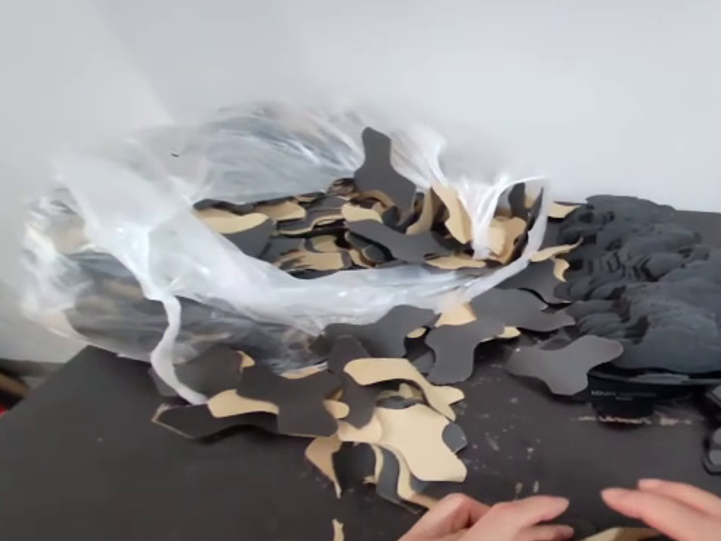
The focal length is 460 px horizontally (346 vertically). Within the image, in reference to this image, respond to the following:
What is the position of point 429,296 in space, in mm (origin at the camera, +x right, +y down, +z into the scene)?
(56, 29, 402)

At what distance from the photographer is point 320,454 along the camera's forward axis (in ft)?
0.976

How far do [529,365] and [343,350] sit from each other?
0.137 metres

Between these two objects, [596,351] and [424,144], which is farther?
[424,144]

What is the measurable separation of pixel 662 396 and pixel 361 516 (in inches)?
8.91

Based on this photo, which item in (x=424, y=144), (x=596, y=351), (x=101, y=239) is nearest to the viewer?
(x=596, y=351)

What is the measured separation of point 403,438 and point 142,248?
212mm

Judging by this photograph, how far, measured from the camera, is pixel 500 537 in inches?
7.08

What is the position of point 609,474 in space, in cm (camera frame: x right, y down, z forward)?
(14.9, 17.1, 24.2)

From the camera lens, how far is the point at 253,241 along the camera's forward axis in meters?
0.369

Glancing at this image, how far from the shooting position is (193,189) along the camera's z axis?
14.16 inches

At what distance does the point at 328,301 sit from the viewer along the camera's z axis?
0.352 meters

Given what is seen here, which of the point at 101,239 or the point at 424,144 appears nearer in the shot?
the point at 101,239

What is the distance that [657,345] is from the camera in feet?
0.930

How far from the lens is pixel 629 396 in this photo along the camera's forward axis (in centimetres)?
28.4

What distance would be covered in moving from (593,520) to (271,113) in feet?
1.588

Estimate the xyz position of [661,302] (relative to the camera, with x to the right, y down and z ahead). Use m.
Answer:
(0.224, 0.028, 0.306)

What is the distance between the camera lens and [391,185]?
1.469 feet

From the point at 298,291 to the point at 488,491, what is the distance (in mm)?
210

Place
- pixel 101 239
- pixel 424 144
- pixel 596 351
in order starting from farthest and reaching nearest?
pixel 424 144 → pixel 101 239 → pixel 596 351

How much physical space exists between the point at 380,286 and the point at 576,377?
17.8 centimetres

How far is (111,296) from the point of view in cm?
36.2
